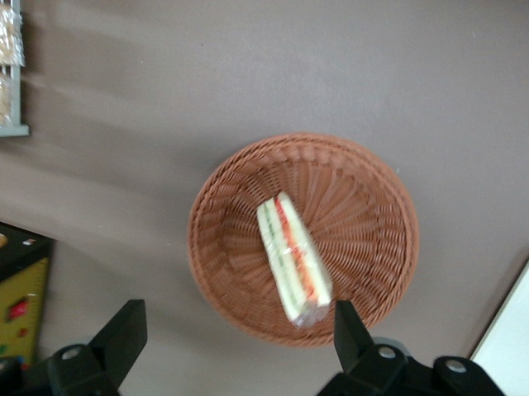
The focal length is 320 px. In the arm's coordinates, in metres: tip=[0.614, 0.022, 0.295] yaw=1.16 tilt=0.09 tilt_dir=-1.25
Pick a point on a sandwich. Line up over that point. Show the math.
Sandwich: at (293, 257)
Spot straight below the gripper: (270, 195)
Offset right in the image ≈ 0.029 m
Offset up in the image ≈ -0.059 m
Image right, in the arm's axes = (cos(yaw), sin(yaw)) = (cos(1.16), sin(1.16)) = (0.399, 0.917)
Image up, in the arm's axes = (-sin(yaw), cos(yaw)) = (-0.917, 0.399)
Move = offset right × image right + offset up × image up = 0.029 × (0.399, 0.917) + (-0.059) × (-0.917, 0.399) = (0.066, 0.003) m
Target = tip + move = (0.614, 0.022) + (0.066, 0.003) = (0.680, 0.025) m
Distance to move = √(0.066² + 0.003²) = 0.066 m
Lined up already (within 0.02 m)? 0.066 ≥ 0.02, so no
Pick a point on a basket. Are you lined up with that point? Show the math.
Basket: at (223, 247)
Spot straight below the gripper: (270, 195)
Offset right in the image ≈ -0.068 m
Offset up in the image ≈ -0.079 m
Image right, in the arm's axes = (cos(yaw), sin(yaw)) = (cos(1.16), sin(1.16)) = (0.399, 0.917)
Image up, in the arm's axes = (-sin(yaw), cos(yaw)) = (-0.917, 0.399)
Move = offset right × image right + offset up × image up = -0.068 × (0.399, 0.917) + (-0.079) × (-0.917, 0.399) = (0.045, -0.094) m
Target = tip + move = (0.614, 0.022) + (0.045, -0.094) = (0.659, -0.072) m
Distance to move = √(0.045² + (-0.094)²) = 0.104 m
Lined up (within 0.02 m)? 0.104 ≥ 0.02, so no
